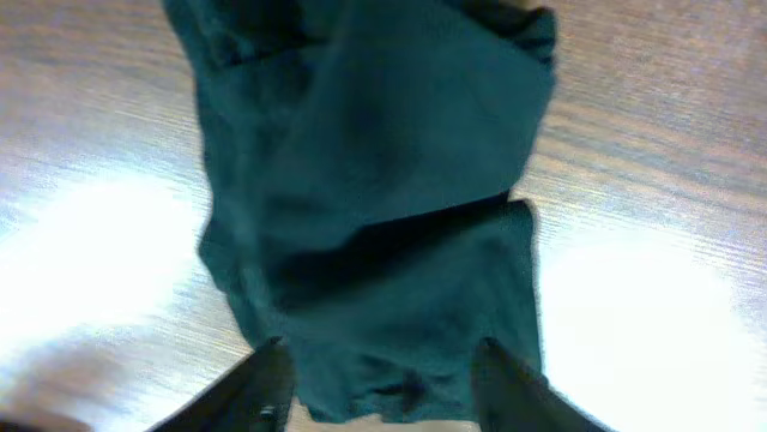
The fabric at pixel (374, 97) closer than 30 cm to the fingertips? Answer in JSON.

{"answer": true}

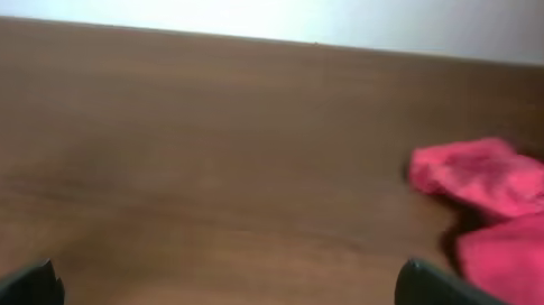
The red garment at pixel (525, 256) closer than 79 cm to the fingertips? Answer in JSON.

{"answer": true}

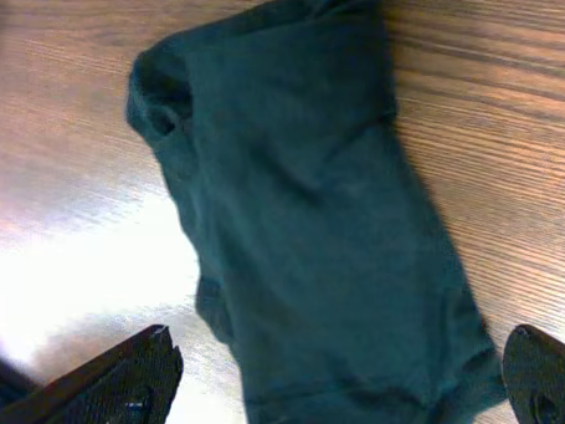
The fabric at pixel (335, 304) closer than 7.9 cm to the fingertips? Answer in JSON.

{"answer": false}

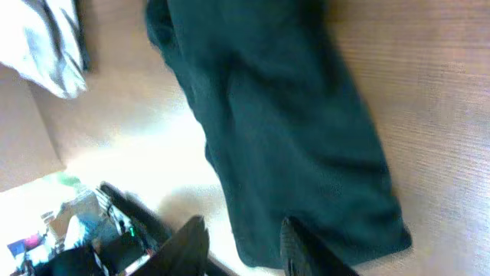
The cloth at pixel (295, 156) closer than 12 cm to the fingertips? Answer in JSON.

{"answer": true}

